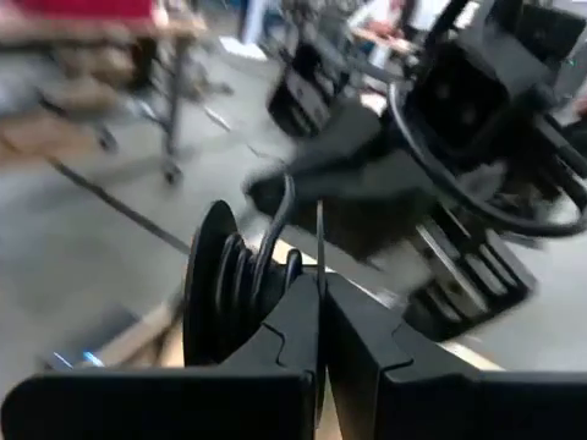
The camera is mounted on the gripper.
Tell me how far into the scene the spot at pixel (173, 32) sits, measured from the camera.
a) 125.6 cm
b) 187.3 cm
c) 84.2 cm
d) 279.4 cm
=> b) 187.3 cm
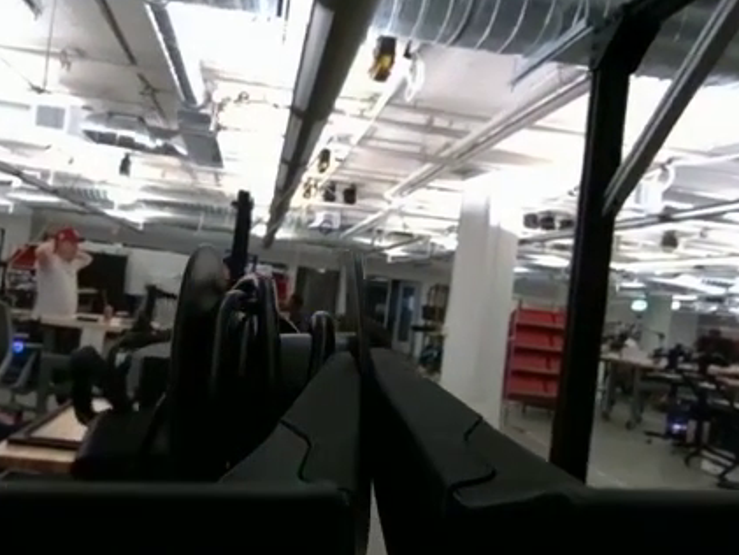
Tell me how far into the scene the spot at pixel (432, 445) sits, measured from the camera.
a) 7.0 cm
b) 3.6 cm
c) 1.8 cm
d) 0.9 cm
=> a) 7.0 cm
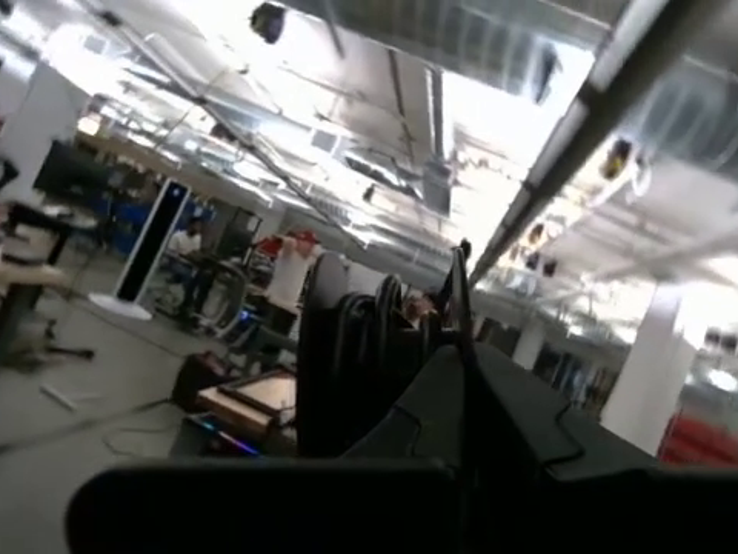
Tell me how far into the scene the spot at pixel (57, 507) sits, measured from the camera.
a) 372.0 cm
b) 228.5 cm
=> b) 228.5 cm
